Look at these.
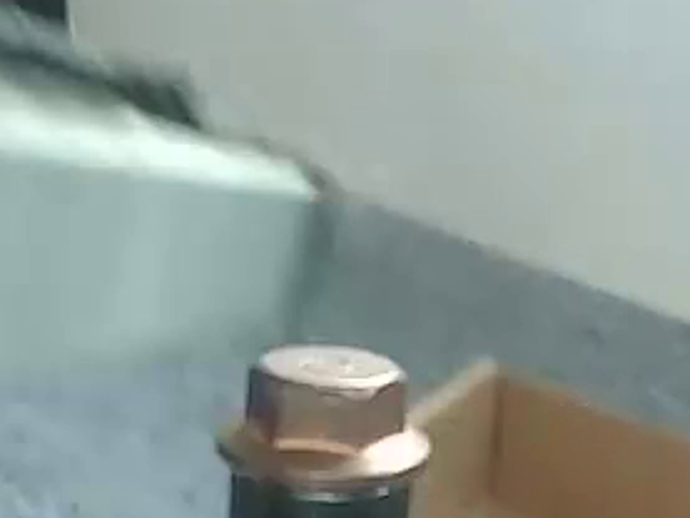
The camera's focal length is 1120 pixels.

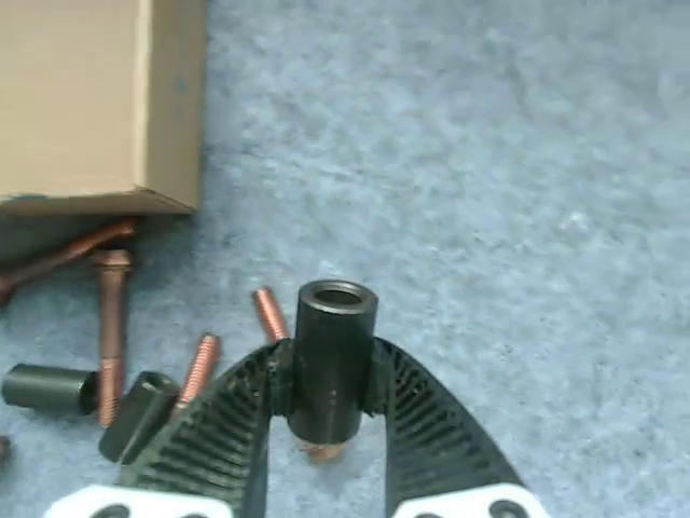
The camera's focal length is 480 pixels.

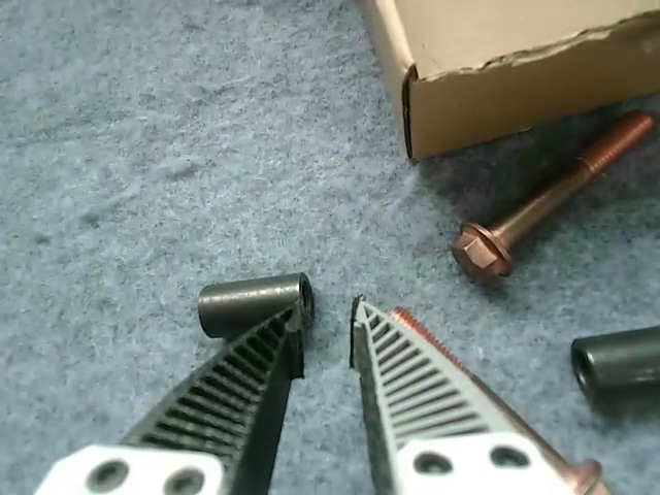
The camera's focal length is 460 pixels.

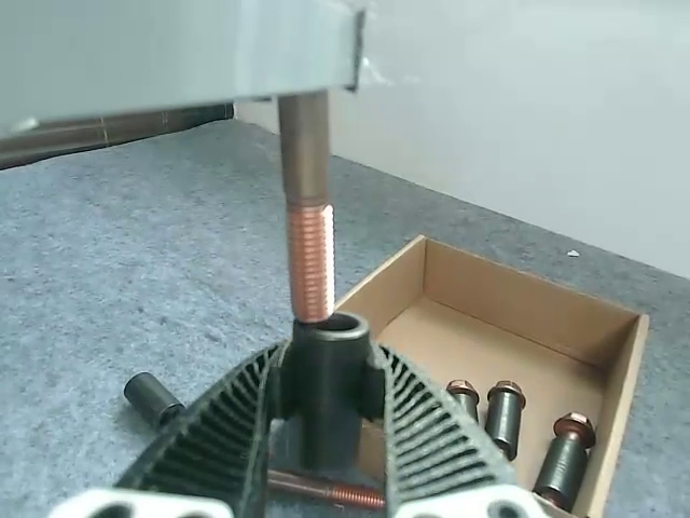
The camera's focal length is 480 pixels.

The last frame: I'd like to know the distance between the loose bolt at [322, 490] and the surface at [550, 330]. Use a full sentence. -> The straight-line distance between the loose bolt at [322, 490] and the surface at [550, 330] is 7.2 in.
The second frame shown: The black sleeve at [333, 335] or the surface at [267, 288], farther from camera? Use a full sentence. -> Of the pair the black sleeve at [333, 335] and the surface at [267, 288], the one farther out is the surface at [267, 288].
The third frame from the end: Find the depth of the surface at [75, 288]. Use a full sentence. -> The camera is separated from the surface at [75, 288] by 8.5 in.
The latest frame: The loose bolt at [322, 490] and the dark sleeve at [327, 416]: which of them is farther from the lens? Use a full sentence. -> Comparing the loose bolt at [322, 490] with the dark sleeve at [327, 416], the object at greater depth is the loose bolt.
